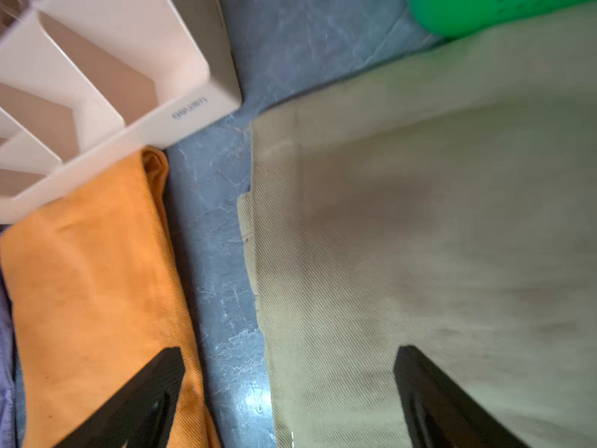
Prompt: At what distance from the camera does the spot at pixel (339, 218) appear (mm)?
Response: 151

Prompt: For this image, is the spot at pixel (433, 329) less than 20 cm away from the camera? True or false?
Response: true

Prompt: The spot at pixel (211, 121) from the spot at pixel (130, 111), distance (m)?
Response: 0.063

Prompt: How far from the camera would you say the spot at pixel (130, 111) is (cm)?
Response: 19.5

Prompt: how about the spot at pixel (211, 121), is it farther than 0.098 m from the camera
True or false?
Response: true

